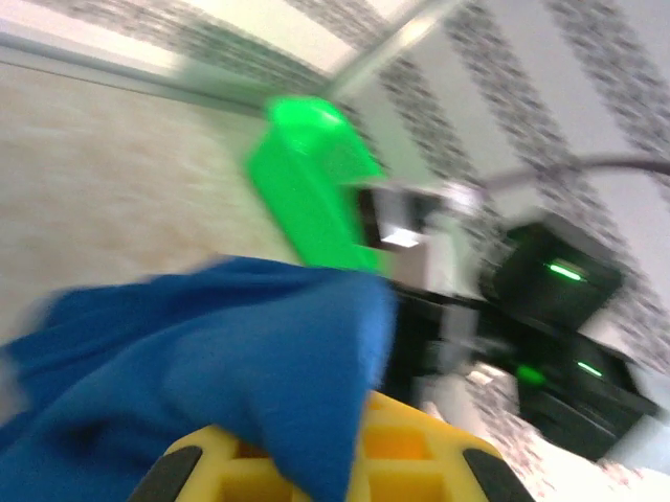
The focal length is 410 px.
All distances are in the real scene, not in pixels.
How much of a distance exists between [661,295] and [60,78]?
820 mm

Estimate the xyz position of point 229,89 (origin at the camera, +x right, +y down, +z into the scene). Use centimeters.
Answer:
(-15.6, -26.3, 65.2)

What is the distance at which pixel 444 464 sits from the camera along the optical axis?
2.35 inches

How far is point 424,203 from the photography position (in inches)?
9.47

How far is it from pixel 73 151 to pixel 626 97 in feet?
2.322

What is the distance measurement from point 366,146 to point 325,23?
233mm

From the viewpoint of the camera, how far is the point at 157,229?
42.4 centimetres

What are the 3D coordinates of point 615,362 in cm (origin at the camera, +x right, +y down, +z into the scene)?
(20.2, 7.6, 28.6)

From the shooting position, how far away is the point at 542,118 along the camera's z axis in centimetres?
63.7

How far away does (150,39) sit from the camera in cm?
48.8

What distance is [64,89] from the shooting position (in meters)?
0.411

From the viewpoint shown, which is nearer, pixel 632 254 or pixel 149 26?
pixel 149 26

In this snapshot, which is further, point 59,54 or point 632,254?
point 632,254

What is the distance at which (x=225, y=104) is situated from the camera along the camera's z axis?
2.079ft

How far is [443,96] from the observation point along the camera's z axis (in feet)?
2.311

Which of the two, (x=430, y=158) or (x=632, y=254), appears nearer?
(x=632, y=254)

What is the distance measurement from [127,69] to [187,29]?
3.50 inches
